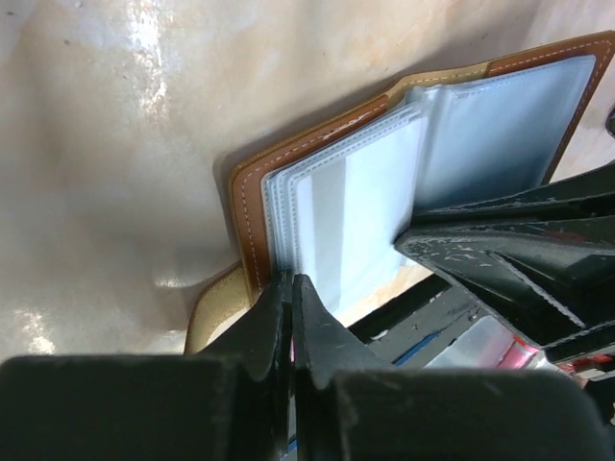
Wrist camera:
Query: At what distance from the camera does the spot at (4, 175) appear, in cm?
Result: 7.5 cm.
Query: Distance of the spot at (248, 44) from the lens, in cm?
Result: 9.4 cm.
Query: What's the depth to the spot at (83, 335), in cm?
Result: 10.8 cm.
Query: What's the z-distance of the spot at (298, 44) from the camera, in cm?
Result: 10.4 cm.
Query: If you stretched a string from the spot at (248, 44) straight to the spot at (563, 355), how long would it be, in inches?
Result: 6.9 in.
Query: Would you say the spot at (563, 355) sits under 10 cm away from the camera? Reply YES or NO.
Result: NO.
